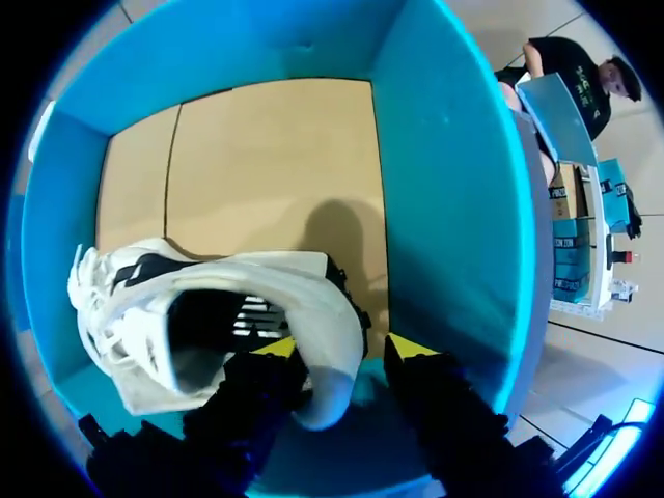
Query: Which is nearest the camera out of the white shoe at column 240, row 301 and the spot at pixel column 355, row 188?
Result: The white shoe at column 240, row 301
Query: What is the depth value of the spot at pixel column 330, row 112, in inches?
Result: 6.9 inches
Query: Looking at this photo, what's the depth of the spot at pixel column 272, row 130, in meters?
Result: 0.167 meters
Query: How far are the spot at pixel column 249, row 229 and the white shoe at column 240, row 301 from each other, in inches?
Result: 2.6 inches
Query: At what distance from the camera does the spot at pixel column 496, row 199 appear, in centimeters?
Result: 6.6 centimeters
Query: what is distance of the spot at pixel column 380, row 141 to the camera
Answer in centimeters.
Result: 17.9 centimeters
